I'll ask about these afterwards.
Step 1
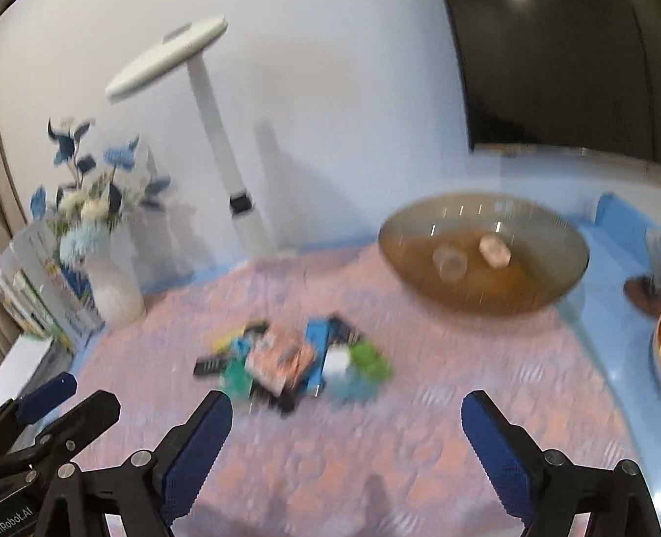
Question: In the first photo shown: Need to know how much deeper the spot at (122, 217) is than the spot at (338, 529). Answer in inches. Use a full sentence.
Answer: The camera's distance to the spot at (122, 217) is greater than its distance to the spot at (338, 529) by 11.1 inches.

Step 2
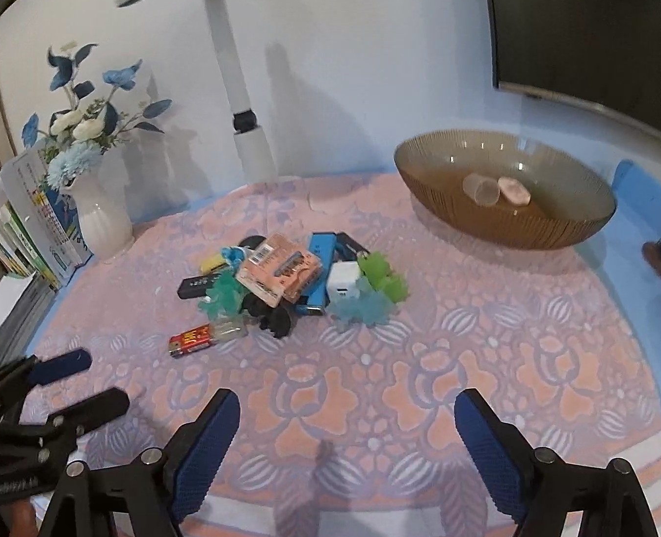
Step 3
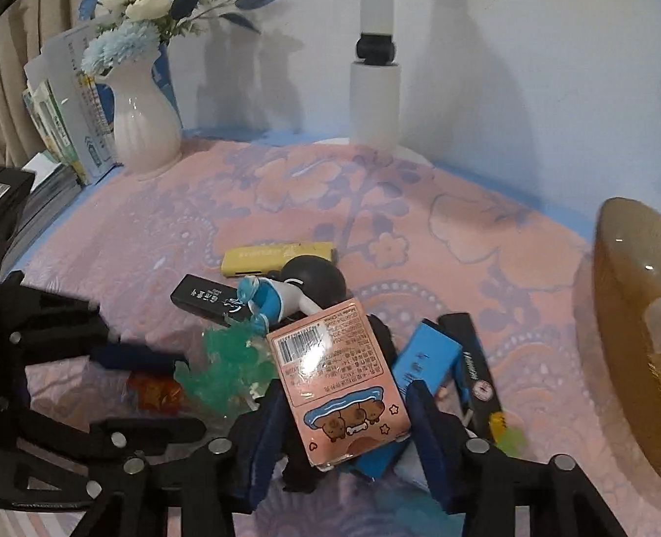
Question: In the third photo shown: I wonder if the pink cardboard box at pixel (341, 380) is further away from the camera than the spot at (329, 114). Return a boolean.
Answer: False

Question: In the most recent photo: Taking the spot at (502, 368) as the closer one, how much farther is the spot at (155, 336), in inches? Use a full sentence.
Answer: The spot at (155, 336) sits deeper in the scene than the spot at (502, 368), by 1.0 inches.

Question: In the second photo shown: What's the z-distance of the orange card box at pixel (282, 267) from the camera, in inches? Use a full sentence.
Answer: The depth of the orange card box at pixel (282, 267) is 9.7 inches.

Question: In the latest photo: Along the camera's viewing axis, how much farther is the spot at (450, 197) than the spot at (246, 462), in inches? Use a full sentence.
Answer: The distance from the camera to the spot at (450, 197) exceeds that to the spot at (246, 462) by 7.0 inches.

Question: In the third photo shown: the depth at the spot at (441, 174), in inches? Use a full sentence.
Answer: The spot at (441, 174) has a depth from the camera of 10.3 inches.

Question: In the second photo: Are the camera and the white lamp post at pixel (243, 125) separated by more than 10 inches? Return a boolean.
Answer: True

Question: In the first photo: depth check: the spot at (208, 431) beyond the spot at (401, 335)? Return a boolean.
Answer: False

